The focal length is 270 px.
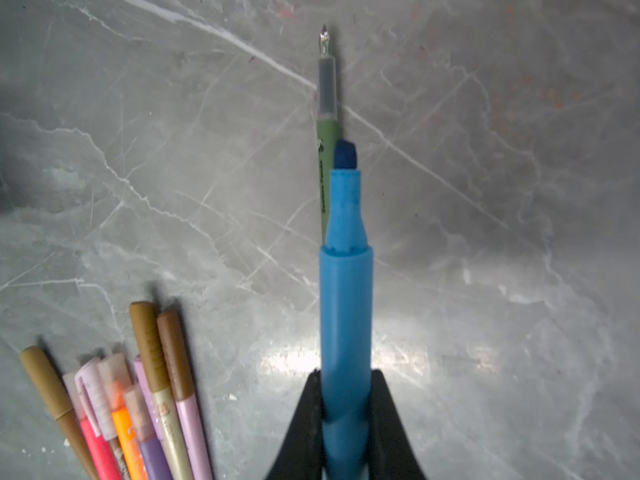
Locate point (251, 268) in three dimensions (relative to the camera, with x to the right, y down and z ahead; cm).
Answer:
(-4.3, 1.7, 17.8)

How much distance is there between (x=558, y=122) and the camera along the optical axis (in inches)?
4.64

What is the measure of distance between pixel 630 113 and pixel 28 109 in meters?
0.375

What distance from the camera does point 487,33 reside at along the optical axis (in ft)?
0.399

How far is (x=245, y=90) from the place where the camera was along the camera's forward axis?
0.162 meters

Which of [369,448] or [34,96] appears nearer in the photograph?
[369,448]

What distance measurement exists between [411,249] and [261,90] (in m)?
0.122

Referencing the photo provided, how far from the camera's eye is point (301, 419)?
6.6 cm

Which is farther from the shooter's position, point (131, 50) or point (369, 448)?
point (131, 50)

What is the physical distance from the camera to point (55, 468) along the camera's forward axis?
0.887 ft

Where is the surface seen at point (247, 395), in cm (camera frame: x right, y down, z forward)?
(-4.9, 10.0, 19.4)

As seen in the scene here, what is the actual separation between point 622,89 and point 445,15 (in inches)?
3.43

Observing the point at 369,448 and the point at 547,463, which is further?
the point at 547,463

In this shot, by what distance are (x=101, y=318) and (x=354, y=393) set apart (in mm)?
238

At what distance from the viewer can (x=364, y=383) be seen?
0.069 metres

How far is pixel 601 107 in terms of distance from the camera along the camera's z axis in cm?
11.2

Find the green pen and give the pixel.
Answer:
(328, 166)

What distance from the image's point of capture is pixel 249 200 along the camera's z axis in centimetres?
17.1
